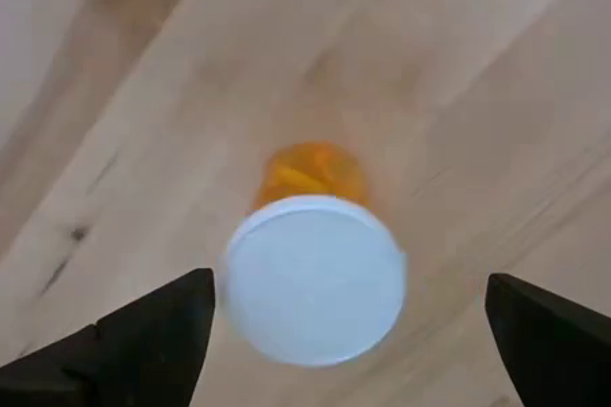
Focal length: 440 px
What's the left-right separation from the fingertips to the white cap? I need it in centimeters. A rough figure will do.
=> left 1 centimeter
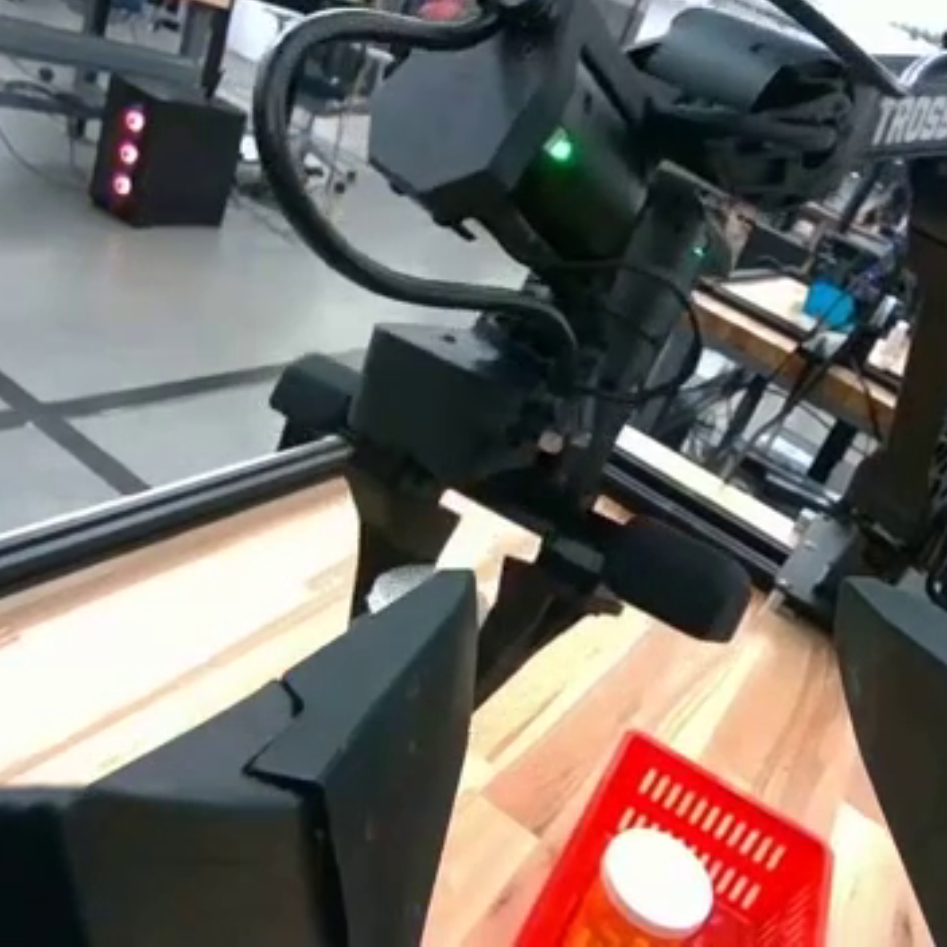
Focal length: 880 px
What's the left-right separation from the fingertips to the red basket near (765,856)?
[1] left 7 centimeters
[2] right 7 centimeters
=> 2
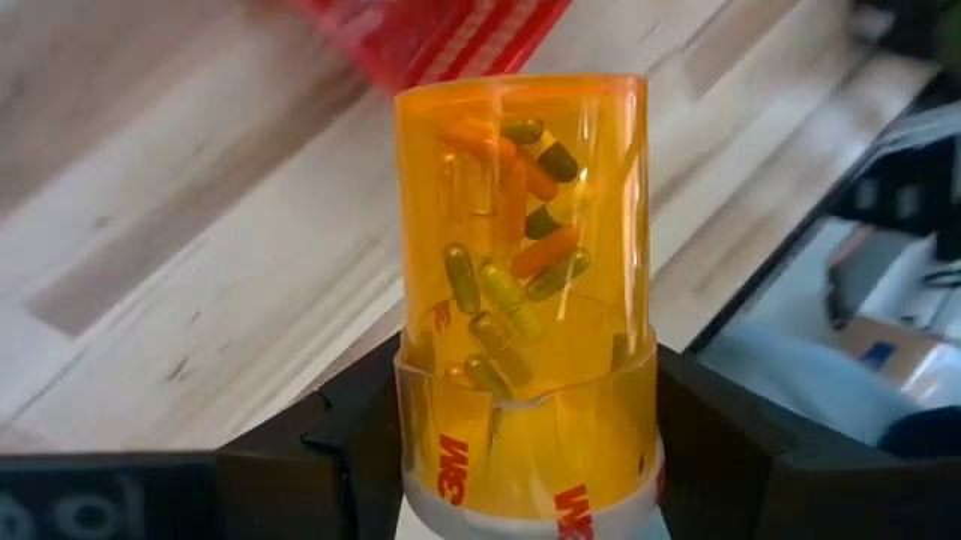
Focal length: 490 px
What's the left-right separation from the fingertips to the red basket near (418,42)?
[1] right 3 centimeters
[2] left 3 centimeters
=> 2
